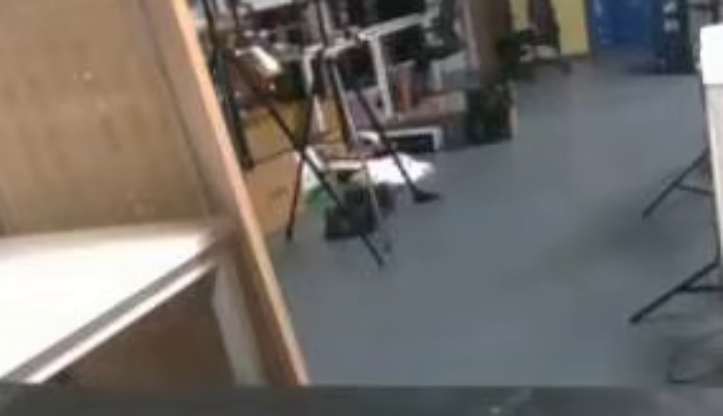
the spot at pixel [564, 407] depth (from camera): 1.9 ft.
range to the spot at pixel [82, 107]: 5.9 ft.
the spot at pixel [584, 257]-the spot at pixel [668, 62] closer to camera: The spot at pixel [584, 257].
